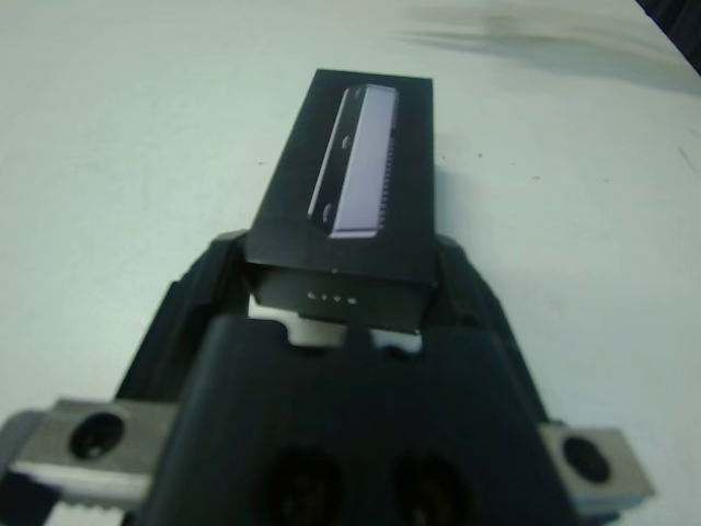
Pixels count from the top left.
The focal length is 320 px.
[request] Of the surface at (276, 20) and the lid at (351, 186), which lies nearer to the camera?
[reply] the lid at (351, 186)
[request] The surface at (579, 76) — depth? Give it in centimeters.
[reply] about 23.3 centimeters
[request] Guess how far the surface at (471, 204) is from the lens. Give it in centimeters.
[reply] about 16.2 centimeters
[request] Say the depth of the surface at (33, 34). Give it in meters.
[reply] about 0.255 meters
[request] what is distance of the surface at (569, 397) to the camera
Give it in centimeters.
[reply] about 11.4 centimeters
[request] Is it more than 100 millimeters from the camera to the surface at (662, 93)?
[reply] yes
